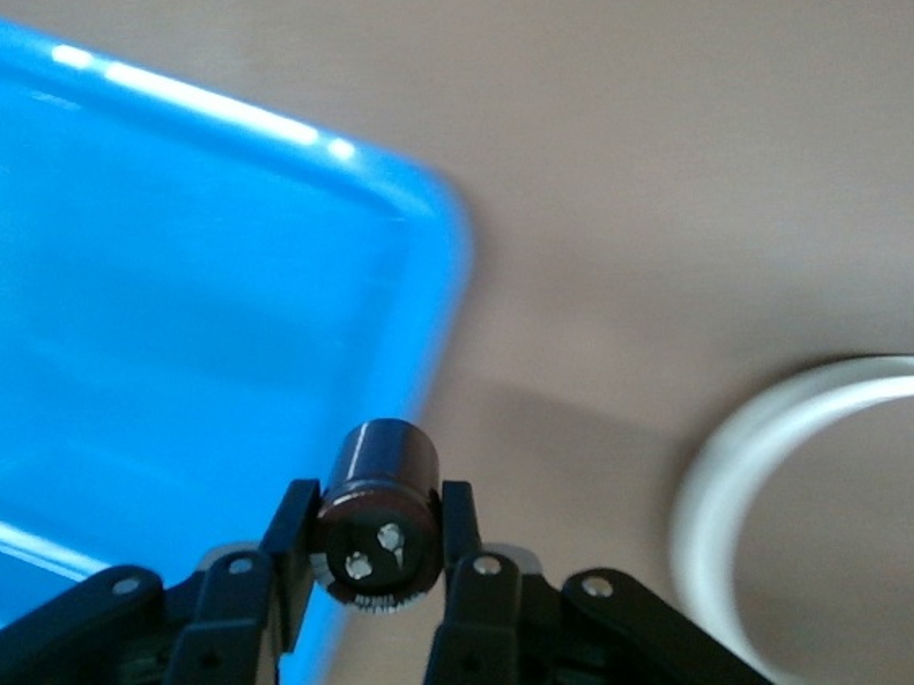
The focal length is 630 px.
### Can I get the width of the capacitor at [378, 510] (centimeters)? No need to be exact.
The width of the capacitor at [378, 510] is 3 centimeters.

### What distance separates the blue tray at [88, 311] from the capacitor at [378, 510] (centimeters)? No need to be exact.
The blue tray at [88, 311] and the capacitor at [378, 510] sit about 20 centimeters from each other.

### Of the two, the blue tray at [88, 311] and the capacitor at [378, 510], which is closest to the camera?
The nearer to the camera, of the blue tray at [88, 311] and the capacitor at [378, 510], is the capacitor.

